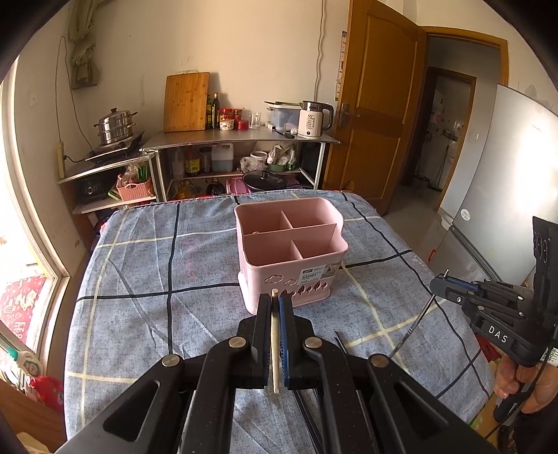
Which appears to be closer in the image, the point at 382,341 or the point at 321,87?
the point at 382,341

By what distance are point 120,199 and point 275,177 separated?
3.388ft

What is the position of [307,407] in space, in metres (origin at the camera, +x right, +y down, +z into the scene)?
(0.039, 0.210, 0.216)

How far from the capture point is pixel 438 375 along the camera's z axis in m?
0.231

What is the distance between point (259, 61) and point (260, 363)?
1711mm

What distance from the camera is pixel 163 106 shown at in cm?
113.9

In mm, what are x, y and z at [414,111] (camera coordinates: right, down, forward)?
(1161, -1113, 1260)

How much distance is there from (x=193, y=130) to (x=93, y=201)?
33.63 inches

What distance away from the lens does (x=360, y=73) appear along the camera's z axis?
101.1cm

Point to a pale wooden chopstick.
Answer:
(274, 344)

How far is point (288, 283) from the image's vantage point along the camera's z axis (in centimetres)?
30.1

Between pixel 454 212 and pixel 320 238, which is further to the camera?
pixel 454 212

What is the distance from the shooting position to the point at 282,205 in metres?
0.322

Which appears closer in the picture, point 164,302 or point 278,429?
point 278,429

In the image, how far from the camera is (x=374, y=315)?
33.0cm

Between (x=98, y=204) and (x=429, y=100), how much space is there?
3.937 metres

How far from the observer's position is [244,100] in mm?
1294

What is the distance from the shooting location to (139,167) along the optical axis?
1032 millimetres
